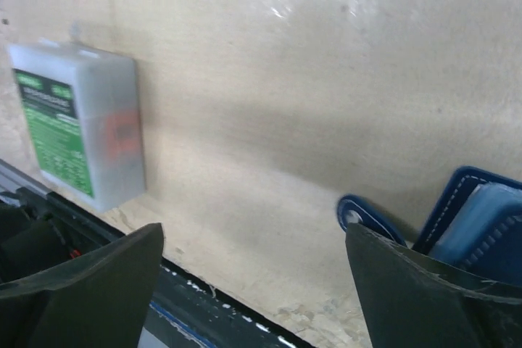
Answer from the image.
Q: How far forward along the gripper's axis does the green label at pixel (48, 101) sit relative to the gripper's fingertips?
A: Roughly 9.6 centimeters
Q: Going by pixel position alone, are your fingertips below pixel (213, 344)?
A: No
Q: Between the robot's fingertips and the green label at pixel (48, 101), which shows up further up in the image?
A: The green label at pixel (48, 101)
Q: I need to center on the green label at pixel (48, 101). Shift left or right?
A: Left
